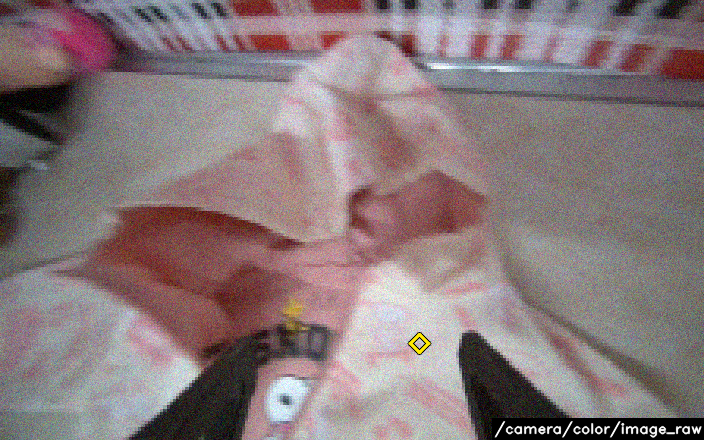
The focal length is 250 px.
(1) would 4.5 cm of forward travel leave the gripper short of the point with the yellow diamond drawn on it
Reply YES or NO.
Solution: YES.
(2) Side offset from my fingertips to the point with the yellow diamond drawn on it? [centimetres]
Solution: 5.0 cm to the right.
